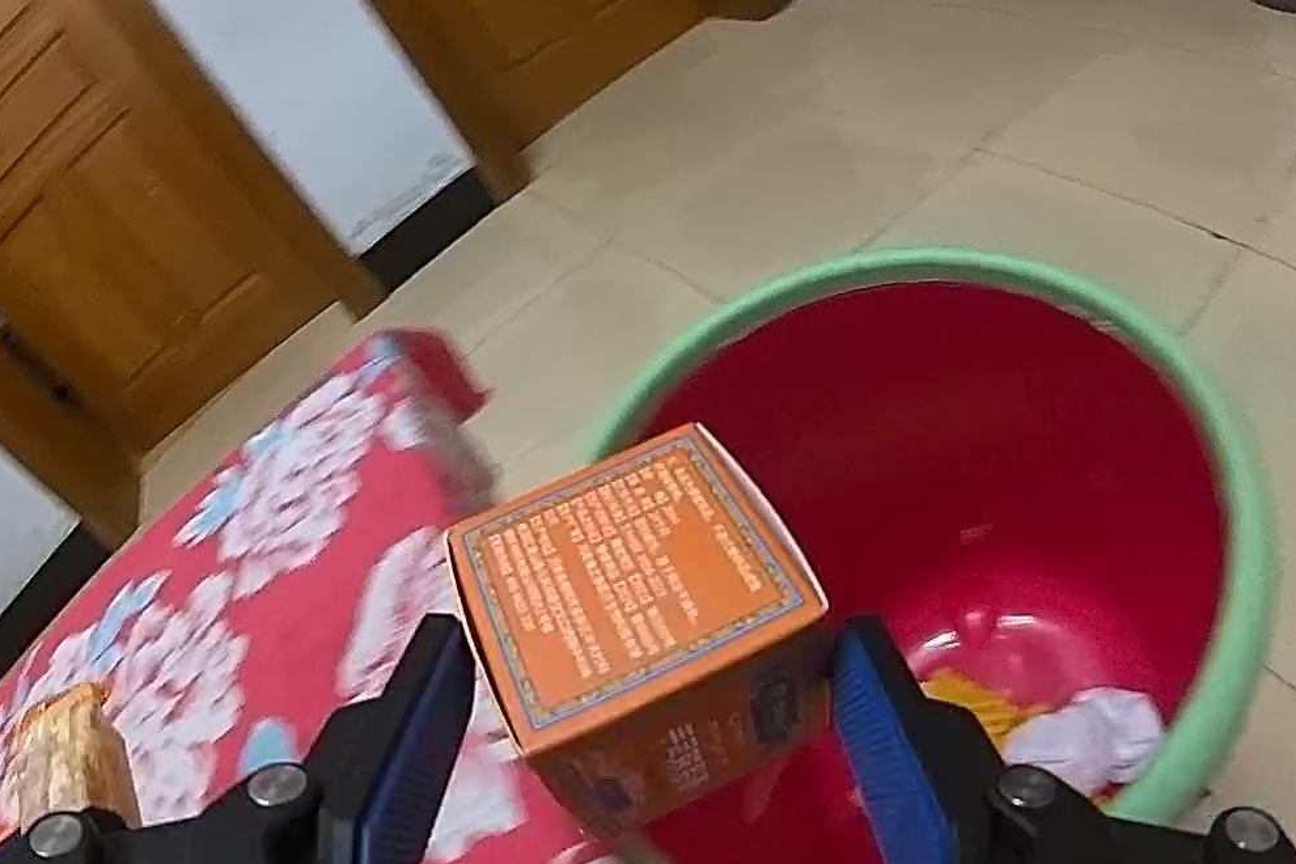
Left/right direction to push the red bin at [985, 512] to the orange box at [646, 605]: left.
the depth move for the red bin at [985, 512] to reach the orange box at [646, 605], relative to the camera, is closer
